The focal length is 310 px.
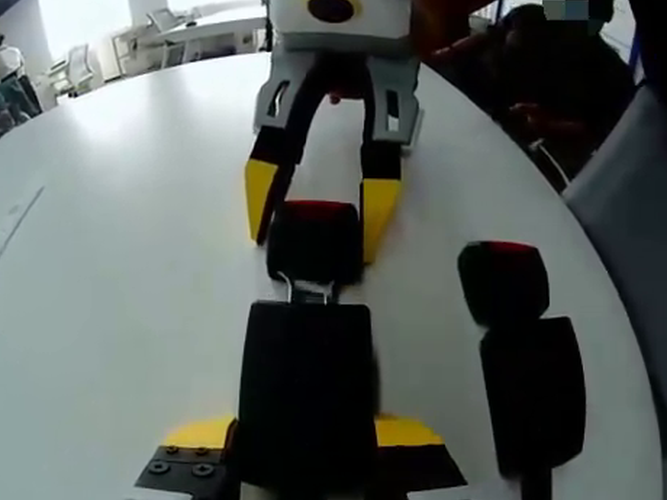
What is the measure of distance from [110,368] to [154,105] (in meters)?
0.395

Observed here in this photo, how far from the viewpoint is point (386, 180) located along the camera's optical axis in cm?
16.3

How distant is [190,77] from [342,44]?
436mm

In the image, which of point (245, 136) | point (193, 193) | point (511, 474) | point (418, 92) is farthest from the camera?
point (418, 92)

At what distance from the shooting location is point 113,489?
3.17 inches

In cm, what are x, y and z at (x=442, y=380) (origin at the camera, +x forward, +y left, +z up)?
(13.4, -5.5, -6.2)

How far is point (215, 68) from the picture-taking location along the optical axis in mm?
476

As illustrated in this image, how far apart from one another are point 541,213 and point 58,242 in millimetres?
417

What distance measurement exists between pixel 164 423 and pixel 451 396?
0.449 ft

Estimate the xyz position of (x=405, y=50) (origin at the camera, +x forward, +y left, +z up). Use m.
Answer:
(0.151, -0.046, 0.118)

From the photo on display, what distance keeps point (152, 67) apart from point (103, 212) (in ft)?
16.072

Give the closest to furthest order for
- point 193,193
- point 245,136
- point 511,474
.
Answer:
1. point 511,474
2. point 193,193
3. point 245,136

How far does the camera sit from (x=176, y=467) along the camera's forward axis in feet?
0.200

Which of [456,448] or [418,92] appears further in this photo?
[418,92]

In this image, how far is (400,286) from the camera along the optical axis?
170 millimetres

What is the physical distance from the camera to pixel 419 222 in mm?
206

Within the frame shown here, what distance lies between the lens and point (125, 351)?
129 mm

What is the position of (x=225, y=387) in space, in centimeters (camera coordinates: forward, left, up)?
(12.5, 4.9, -6.4)

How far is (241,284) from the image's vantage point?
0.164 metres

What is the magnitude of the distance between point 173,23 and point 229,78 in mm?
2403

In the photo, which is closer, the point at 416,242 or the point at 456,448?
the point at 456,448

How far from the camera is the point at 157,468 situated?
2.29 inches
